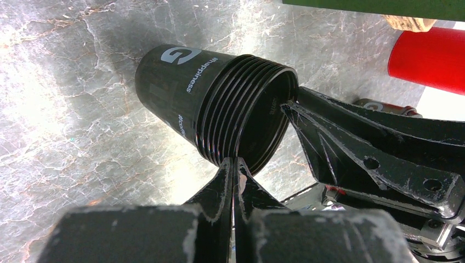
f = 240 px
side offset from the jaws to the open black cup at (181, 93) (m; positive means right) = -0.036
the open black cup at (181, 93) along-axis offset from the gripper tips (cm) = 4.6
